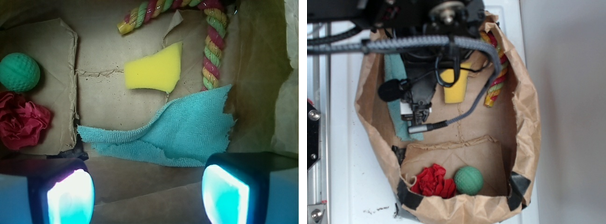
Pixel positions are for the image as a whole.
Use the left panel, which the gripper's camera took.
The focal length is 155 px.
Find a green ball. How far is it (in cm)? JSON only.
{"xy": [18, 72], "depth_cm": 14.0}
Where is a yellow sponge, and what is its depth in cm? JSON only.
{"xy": [156, 70], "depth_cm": 14.8}
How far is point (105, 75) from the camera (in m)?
0.179
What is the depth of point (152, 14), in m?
0.160
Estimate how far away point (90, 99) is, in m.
0.181
